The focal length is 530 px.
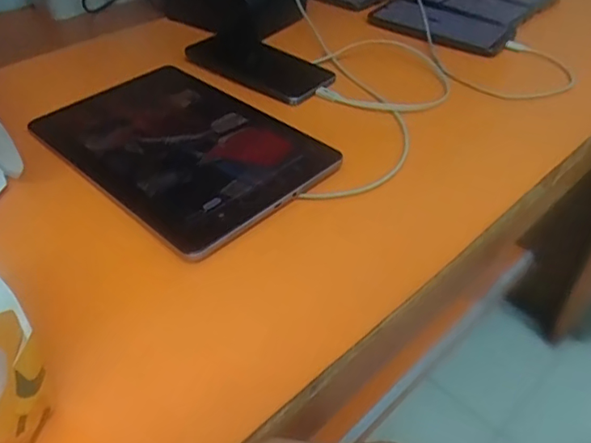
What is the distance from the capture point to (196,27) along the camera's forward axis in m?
0.663

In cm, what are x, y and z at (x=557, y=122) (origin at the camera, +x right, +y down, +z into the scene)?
(27.5, -10.4, 55.8)

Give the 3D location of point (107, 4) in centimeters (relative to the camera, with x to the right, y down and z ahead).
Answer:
(-25.0, -29.0, 71.0)

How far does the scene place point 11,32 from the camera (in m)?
0.705

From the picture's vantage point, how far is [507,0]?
2.268ft

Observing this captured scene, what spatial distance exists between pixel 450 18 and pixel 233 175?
1.333 ft

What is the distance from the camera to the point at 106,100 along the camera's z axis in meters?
0.510

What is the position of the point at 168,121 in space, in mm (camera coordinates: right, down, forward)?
(-119, -94, 499)

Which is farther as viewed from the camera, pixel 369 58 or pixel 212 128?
pixel 369 58

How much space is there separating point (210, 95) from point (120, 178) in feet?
0.470

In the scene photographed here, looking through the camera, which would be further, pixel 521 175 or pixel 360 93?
pixel 521 175

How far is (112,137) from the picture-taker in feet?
1.530

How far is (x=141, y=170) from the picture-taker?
43.2cm

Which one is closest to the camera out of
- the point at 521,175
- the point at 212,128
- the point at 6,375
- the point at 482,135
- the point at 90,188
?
the point at 6,375

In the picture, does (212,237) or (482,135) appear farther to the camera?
(482,135)

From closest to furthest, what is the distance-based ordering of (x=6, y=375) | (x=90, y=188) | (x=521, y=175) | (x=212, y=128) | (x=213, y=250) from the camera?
(x=6, y=375)
(x=213, y=250)
(x=90, y=188)
(x=212, y=128)
(x=521, y=175)

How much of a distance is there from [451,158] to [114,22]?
477 millimetres

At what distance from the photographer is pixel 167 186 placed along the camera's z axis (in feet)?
1.375

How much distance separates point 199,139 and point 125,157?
0.209 feet

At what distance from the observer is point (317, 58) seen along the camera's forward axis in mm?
595

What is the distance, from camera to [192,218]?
0.391 m

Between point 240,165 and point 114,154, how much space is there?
11.0 cm

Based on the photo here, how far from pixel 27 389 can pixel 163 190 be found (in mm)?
195
